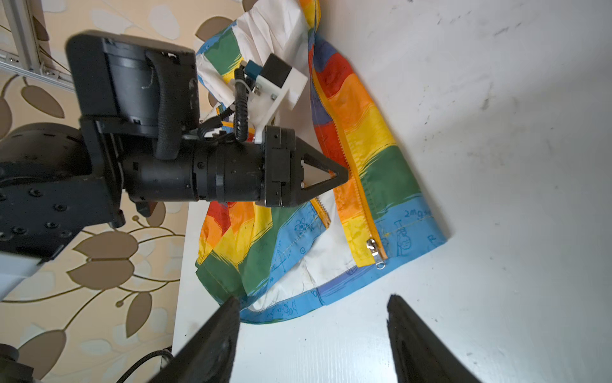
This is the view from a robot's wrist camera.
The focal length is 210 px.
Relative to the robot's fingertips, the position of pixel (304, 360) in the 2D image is lower.
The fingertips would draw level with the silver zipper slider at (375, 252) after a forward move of 10.4cm.
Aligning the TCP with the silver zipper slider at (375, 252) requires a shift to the right.
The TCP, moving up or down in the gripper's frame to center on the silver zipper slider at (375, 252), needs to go 6.7cm down.
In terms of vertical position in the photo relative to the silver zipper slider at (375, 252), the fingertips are further down.
